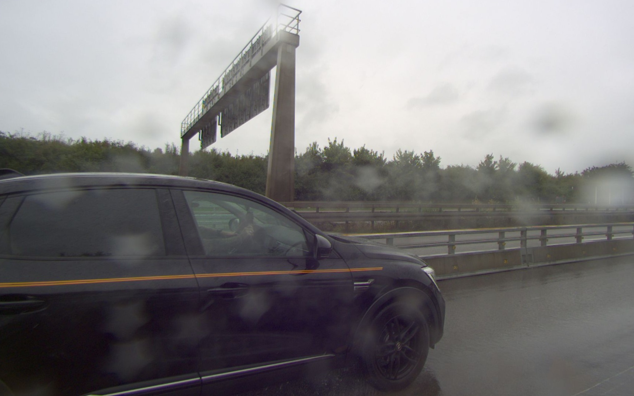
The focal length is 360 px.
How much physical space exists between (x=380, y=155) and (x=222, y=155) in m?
21.7

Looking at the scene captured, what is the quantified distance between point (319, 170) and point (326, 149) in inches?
108

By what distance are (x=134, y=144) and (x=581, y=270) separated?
36.1 meters

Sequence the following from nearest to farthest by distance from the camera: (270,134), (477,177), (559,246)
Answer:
(559,246)
(270,134)
(477,177)

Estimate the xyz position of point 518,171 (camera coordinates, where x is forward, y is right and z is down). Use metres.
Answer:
(62.75, 35.18, -4.40)

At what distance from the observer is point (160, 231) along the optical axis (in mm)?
2713

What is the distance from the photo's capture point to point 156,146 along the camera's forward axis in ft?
131

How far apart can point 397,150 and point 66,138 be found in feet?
129

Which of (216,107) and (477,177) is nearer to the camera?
(216,107)

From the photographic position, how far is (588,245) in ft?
29.7

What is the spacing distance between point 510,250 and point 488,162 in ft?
191

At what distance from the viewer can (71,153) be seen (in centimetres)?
3374

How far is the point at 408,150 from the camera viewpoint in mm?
50254

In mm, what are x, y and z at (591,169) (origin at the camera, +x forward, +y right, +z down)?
(78287, 59898, -6017)

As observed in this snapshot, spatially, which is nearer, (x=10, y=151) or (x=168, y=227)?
(x=168, y=227)

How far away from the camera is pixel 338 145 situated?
1819 inches

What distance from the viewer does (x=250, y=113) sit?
20.8 m

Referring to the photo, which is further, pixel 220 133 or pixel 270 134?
pixel 220 133

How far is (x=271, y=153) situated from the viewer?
46.3 ft

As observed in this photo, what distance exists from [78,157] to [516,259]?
1416 inches

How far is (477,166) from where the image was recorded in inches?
2373

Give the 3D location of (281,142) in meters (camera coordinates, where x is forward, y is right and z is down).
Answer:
(14.28, -1.41, -2.10)

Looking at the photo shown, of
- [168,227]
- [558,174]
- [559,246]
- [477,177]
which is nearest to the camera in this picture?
[168,227]
